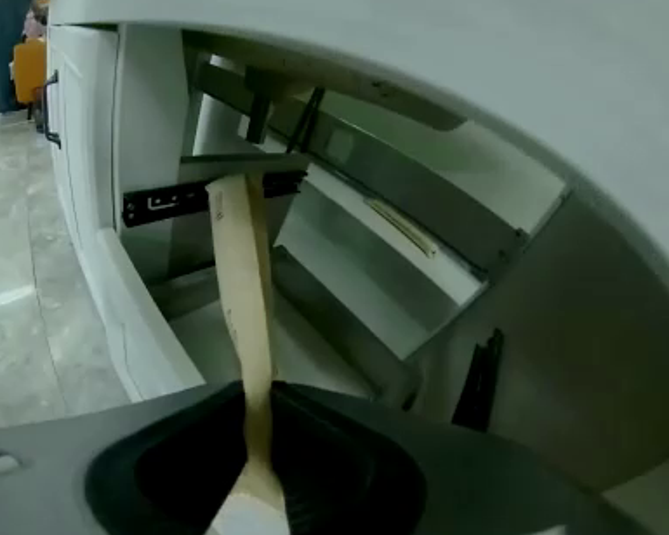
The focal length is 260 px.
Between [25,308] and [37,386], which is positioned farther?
[25,308]

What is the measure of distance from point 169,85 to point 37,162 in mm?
1419

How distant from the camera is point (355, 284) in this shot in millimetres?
564

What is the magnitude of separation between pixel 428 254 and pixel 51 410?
33.48 inches

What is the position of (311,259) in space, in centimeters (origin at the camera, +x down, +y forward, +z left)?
(-1.7, 59.7, 5.0)

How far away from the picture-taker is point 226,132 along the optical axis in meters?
0.686

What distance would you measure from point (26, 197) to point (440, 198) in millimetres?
1334

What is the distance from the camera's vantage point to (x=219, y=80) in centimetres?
56.6

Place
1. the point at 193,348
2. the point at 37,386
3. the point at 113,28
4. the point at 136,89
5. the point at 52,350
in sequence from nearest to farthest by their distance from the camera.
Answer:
the point at 113,28 → the point at 136,89 → the point at 193,348 → the point at 37,386 → the point at 52,350

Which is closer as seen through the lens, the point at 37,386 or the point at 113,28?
the point at 113,28

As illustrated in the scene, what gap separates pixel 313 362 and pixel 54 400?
1.840 feet

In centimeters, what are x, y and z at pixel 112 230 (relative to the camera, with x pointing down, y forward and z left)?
(-2.9, 15.9, 17.2)

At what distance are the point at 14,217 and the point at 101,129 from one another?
101.0 cm

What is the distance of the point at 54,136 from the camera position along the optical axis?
0.210 metres

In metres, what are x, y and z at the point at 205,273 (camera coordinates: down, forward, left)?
(0.008, 0.265, 0.138)

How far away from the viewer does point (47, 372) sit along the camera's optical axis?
0.344 meters

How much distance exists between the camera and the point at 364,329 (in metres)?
0.344

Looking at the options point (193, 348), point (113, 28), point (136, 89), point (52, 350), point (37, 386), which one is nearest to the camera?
point (113, 28)

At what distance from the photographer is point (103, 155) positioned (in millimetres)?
122

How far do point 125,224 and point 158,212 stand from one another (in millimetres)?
29

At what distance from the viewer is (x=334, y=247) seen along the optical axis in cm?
57.8

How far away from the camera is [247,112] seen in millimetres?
552
